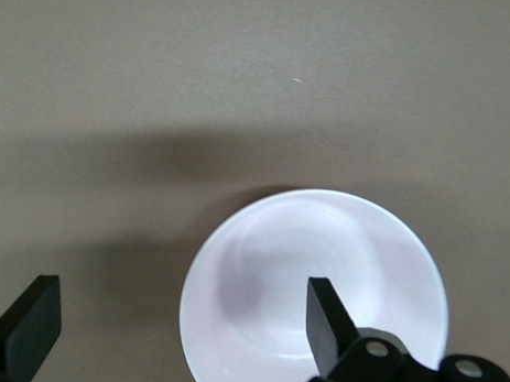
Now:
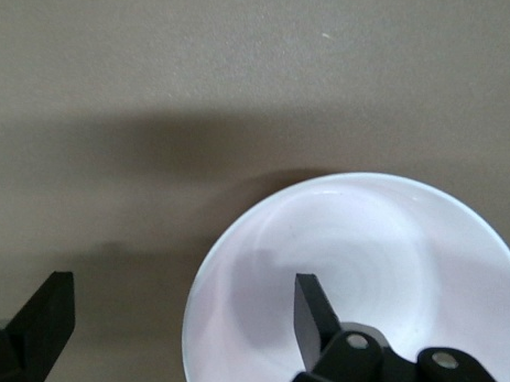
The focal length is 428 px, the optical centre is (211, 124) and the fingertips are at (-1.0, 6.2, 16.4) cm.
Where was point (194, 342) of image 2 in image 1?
[189, 325]
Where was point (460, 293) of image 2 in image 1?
[398, 288]
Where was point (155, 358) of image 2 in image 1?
[156, 336]
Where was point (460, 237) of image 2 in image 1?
[399, 245]
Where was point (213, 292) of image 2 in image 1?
[203, 284]
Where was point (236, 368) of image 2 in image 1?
[221, 345]
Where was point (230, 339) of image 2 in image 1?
[217, 323]
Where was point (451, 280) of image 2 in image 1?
[392, 279]
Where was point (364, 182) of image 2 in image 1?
[325, 197]
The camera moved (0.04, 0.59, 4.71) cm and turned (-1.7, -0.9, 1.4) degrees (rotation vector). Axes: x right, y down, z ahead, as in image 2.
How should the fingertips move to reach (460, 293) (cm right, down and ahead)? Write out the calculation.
Same point in image 1: (398, 288)
Lens distortion: small
Corrected for the turn = (398, 288) rotated by (1.7, 0.9, -1.4) degrees = (408, 270)
Disparity in x = 408 - 460 = -52 px
Pixels from centre = 408 - 211 = 197 px
Depth = (focal length * move right - pixels from centre * move ahead) / disparity = (428 * 0.04 - 197 * 4.71) / (-52) = (17.12 - 927.87) / (-52) = -910.75 / (-52) = 17.5 cm
Right of the camera = (x - centre x) * depth / focal length = (460 - 211) * 17.5 / 428 = 10.2 cm
Down from the camera = (y - centre y) * depth / focal length = (293 - 124) * 17.5 / 428 = 6.9 cm
Offset = (right, down, depth) - fingertips = (10.2, 6.9, 17.5) - (-1.0, 6.2, 16.4) = (11.2, 0.7, 1.1) cm
Is that point where the fingertips would close? no
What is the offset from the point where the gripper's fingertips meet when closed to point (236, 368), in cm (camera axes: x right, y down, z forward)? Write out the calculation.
Same point in image 1: (221, 345)
Lens distortion: small
Corrected for the turn = (221, 345) rotated by (1.7, 0.9, -1.4) degrees = (233, 329)
Disparity in y = 329 - 368 = -39 px
Pixels from centre = 329 - 124 = 205 px
Depth = (focal length * move down - pixels from centre * move ahead) / disparity = (428 * 0.59 - 205 * 4.71) / (-39) = (252.52 - 965.55) / (-39) = -713.03 / (-39) = 18.3 cm
Right of the camera = (x - centre x) * depth / focal length = (236 - 211) * 18.3 / 428 = 1.1 cm
Down from the camera = (y - centre y) * depth / focal length = (368 - 124) * 18.3 / 428 = 10.4 cm
Offset = (right, down, depth) - fingertips = (1.1, 10.4, 18.3) - (-1.0, 6.2, 16.4) = (2.1, 4.2, 1.9) cm
Is that point where the fingertips would close? no
